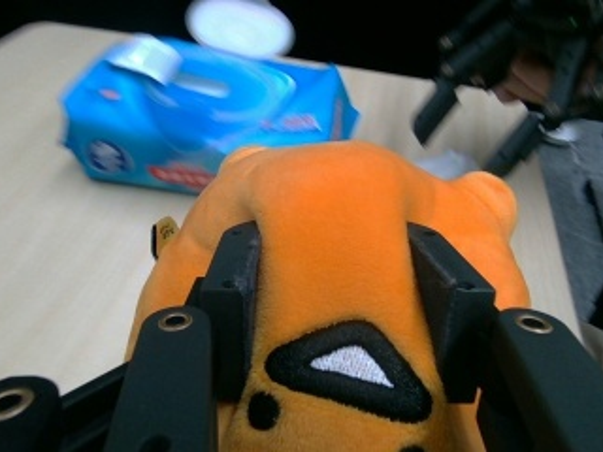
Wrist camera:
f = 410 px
### Is the point at column 221, row 322 set back farther from the camera than the point at column 70, row 40?
No.

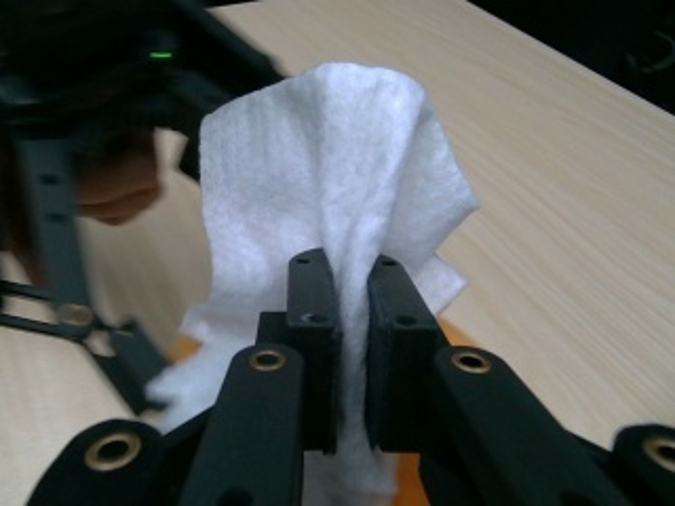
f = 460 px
### Is the point at column 650, row 165 set back farther from the camera than the wipe near column 334, row 159?
Yes.

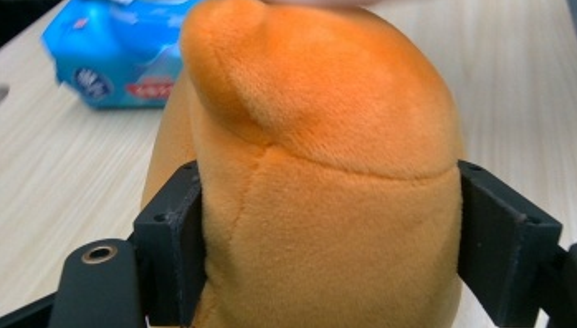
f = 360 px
### Is the pack near column 119, row 58 set back farther from the camera than the point at column 71, row 105?
No.

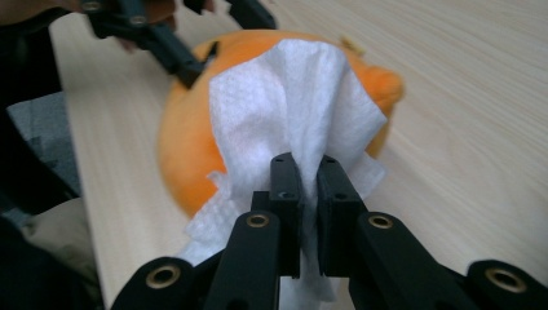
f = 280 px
### Is the white wipe near column 290, row 110 set back farther from the camera than the point at column 274, row 211?
Yes.

